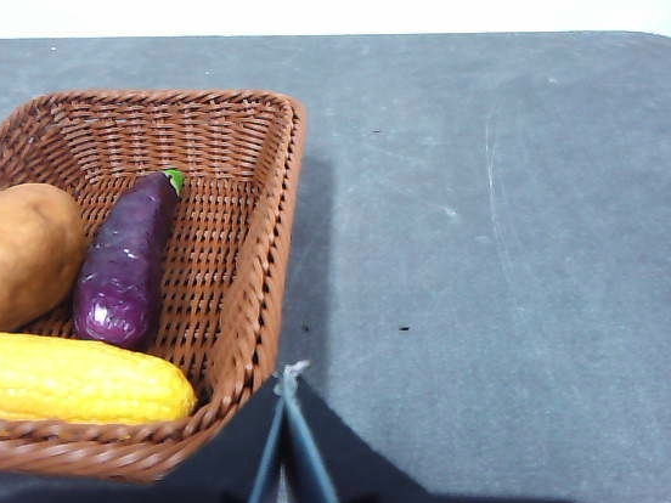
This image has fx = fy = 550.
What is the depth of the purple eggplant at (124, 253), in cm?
25.3
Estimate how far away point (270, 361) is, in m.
0.194
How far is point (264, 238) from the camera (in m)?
0.250
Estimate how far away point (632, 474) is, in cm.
22.7
